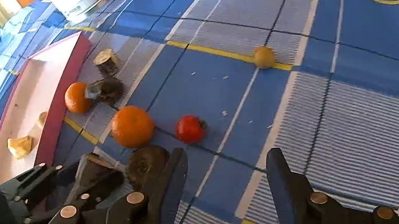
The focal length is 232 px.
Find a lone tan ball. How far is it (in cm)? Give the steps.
Position in the image: (263, 57)
Endpoints: (252, 57), (275, 57)
Span in pixels = 275 - 252 = 23 px
Physical span ≈ 2.3 cm
Depth = focal length × physical span / span in pixels = 232 × 2.3 / 23 = 23.2 cm
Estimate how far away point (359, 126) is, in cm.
18.3
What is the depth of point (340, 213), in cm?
6.6
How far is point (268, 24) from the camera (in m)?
0.273
